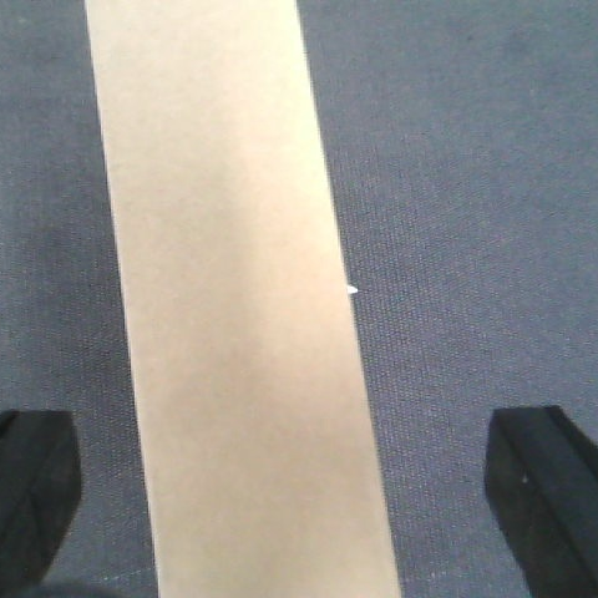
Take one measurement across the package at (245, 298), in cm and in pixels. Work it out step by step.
Real size ≈ 5.3 cm
Edges: (124, 313), (346, 286)
Apparent size = √((346 − 124)² + (313 − 286)²) = 224 px
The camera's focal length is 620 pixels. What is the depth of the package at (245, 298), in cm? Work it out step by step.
Distance from the camera = focal length × real size / apparent size = 620 × 5.3 / 224 = 14.7 cm
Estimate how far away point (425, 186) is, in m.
0.299
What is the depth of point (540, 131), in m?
0.303
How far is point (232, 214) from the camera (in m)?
0.153
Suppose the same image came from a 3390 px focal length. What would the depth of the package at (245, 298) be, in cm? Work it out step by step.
Distance from the camera = focal length × real size / apparent size = 3390 × 5.3 / 224 = 80.2 cm
